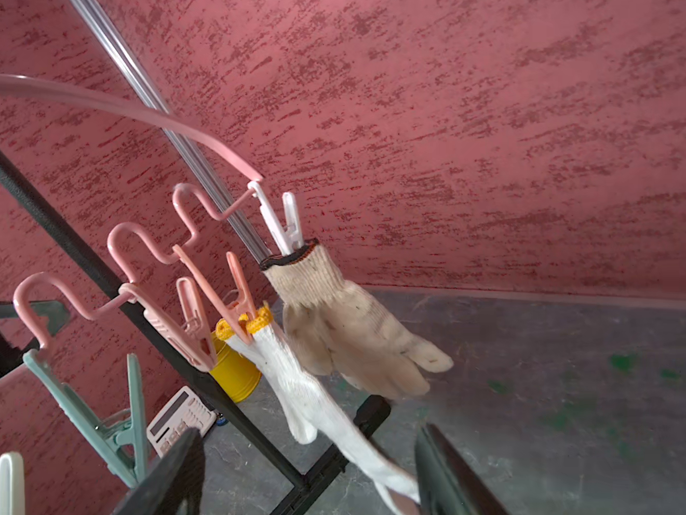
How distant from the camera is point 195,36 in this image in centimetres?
58.6

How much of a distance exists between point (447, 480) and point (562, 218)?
0.490 metres

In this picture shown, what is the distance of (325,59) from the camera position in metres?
0.495

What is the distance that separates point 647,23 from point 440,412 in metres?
0.446

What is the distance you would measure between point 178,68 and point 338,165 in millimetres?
382

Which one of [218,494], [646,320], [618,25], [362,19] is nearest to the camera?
[618,25]

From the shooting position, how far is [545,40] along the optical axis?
14.45 inches

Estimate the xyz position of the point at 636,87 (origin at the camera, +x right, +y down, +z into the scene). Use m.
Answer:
(0.278, -0.153, 0.361)

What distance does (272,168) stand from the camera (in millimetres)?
723

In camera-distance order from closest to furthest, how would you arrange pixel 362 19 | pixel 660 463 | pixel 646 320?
pixel 660 463
pixel 362 19
pixel 646 320

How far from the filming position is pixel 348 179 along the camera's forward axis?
2.074ft

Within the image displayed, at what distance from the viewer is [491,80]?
1.361ft

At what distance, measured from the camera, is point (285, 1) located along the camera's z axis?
0.464 m

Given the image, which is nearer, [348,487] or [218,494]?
[348,487]

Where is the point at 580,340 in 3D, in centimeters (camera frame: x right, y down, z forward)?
(30.2, 9.9, 48.9)

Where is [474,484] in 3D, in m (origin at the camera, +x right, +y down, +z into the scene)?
(0.026, 0.043, 0.076)

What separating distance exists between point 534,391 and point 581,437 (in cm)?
6.4

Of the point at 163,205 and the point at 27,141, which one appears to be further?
the point at 163,205

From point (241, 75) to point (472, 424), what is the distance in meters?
0.616

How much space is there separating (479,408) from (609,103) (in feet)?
1.171

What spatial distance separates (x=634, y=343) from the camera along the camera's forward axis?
45.7cm

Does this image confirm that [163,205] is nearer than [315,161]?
No

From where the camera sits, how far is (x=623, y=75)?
1.180ft
